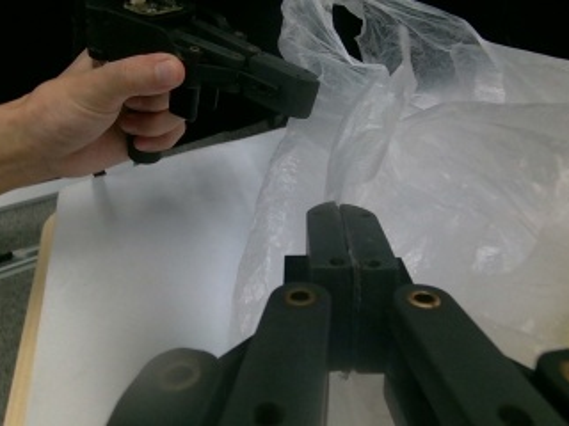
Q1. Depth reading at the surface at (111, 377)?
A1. 9.3 inches

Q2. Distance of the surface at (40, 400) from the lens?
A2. 9.2 inches

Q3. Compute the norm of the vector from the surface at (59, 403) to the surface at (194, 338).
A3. 3.3 inches

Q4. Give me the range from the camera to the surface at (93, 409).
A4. 8.9 inches

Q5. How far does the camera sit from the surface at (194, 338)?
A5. 9.7 inches

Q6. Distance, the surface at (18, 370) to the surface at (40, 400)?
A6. 1.2 inches

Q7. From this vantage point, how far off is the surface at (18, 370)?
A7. 9.9 inches

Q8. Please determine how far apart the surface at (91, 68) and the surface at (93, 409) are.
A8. 7.7 inches

